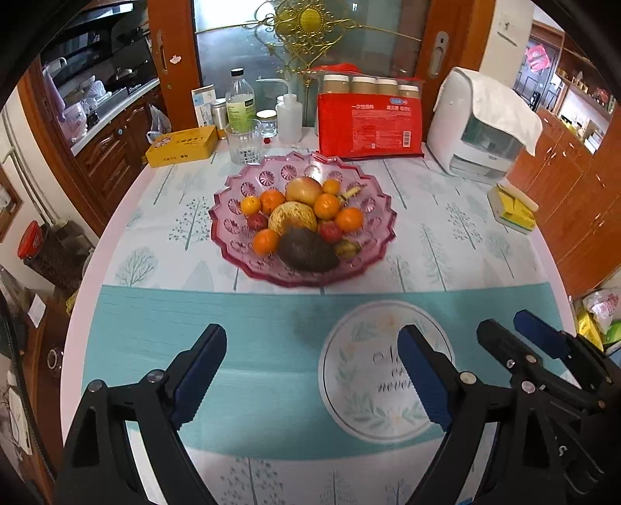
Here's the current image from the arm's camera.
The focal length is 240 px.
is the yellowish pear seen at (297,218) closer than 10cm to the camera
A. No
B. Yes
A
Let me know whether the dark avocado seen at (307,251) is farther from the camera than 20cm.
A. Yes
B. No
A
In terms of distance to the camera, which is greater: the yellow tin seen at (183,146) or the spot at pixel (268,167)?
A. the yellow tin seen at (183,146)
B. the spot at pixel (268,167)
A
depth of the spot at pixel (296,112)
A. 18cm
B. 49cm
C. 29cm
B
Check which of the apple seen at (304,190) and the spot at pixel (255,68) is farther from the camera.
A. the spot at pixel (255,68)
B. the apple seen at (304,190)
A
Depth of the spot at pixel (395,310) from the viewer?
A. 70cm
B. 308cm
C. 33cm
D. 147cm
C
